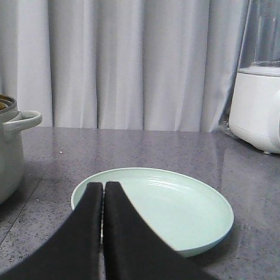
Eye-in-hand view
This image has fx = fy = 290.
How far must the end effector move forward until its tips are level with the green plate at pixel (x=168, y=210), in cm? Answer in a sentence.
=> The along-axis distance from the fingertips to the green plate at pixel (x=168, y=210) works out to 22.0 centimetres.
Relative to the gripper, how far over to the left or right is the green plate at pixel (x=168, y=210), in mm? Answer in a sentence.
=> Relative to the jaws, the side-to-side position of the green plate at pixel (x=168, y=210) is 88 millimetres to the right.
